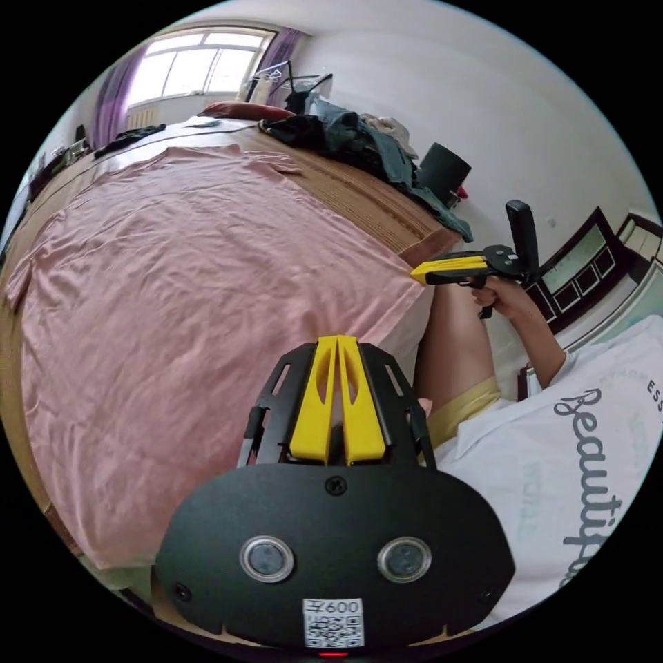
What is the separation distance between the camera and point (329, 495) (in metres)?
0.04

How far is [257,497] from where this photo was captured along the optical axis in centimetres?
4.1

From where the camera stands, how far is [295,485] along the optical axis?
0.150 feet

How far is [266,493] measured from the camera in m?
0.04

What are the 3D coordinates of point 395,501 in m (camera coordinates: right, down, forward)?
(0.017, 0.045, 0.041)

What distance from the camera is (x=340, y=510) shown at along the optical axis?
0.04 meters

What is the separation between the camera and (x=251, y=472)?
0.156 ft

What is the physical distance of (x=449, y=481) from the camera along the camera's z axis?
44mm

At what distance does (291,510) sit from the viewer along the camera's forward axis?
4.0 cm

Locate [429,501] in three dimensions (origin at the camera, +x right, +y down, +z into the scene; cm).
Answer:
(2.7, 4.7, 4.0)

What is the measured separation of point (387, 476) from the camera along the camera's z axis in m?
0.05

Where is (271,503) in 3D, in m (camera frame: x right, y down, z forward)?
(-0.018, 0.045, 0.041)
